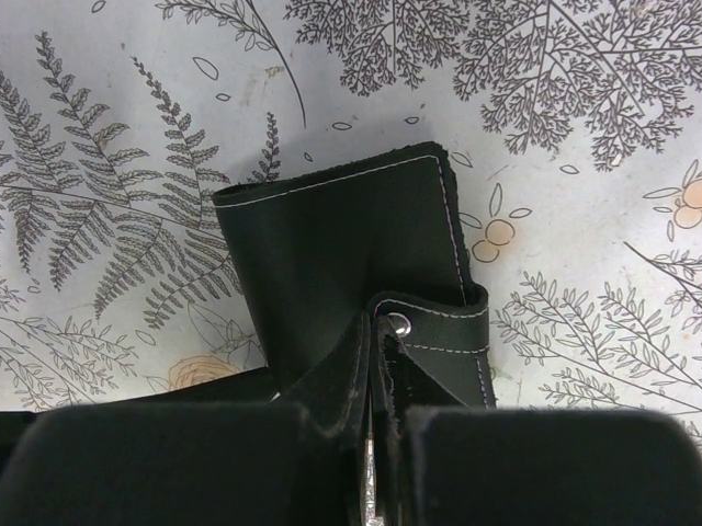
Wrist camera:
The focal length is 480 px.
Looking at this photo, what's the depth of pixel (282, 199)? 15 cm
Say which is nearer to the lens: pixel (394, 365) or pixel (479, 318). Pixel (394, 365)
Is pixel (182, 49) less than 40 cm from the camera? Yes
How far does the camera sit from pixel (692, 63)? 12 cm
